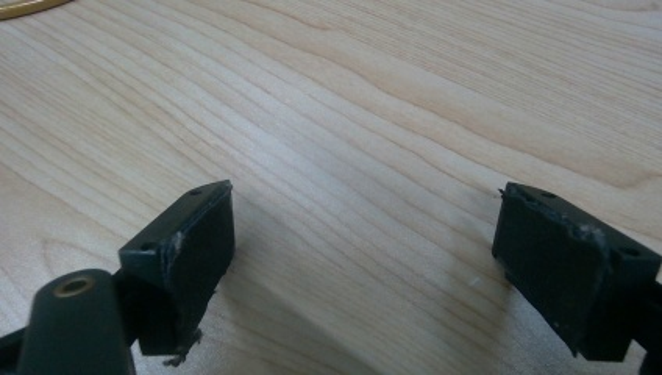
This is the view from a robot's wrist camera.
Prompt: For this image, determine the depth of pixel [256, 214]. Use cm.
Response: 12.7

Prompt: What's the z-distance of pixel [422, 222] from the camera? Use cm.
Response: 12.6

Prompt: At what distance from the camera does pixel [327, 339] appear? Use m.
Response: 0.107

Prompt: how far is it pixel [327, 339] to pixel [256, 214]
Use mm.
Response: 50

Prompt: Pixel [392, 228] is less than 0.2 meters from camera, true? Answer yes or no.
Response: yes

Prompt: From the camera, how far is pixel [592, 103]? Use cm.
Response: 15.4

